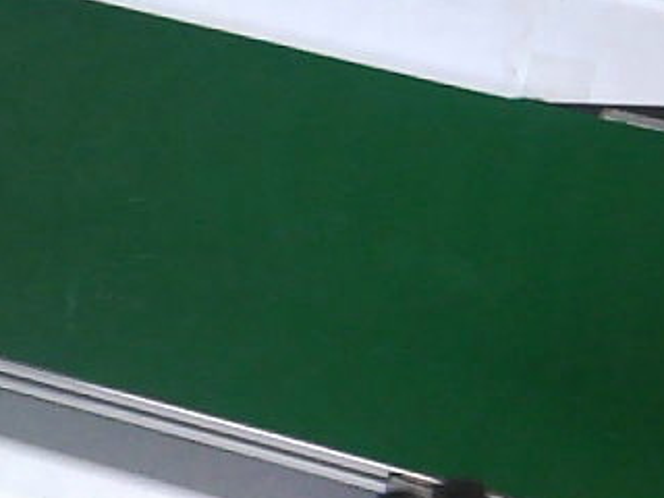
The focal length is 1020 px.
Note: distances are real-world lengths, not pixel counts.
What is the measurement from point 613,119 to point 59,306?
19.8cm

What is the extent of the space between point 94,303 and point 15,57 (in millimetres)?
114

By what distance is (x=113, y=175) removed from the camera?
0.36 metres

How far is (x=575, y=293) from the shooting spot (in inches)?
12.68

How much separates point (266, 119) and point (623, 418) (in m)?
0.16

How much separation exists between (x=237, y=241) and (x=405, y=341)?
66 millimetres

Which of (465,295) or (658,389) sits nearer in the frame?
(658,389)

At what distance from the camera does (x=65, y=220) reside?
346 mm

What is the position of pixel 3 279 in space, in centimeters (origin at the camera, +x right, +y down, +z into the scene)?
(-10.3, 1.0, 33.4)

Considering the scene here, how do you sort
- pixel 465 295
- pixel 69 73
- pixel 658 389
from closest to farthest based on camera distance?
pixel 658 389, pixel 465 295, pixel 69 73

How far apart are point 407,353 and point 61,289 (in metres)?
0.11

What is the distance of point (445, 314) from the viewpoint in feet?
1.05

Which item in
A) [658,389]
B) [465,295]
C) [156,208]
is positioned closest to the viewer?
[658,389]

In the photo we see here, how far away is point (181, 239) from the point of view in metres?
0.34

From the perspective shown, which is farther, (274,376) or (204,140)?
(204,140)

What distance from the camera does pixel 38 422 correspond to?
383mm

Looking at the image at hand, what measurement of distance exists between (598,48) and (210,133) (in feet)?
0.68

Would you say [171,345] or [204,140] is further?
[204,140]

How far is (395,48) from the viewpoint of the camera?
1.578 feet

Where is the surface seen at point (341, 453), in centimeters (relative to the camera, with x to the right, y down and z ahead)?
(0.3, 5.9, 29.6)

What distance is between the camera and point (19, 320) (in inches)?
12.80

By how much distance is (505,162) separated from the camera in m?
0.35

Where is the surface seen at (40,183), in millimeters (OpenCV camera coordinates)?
(-97, -22, 356)
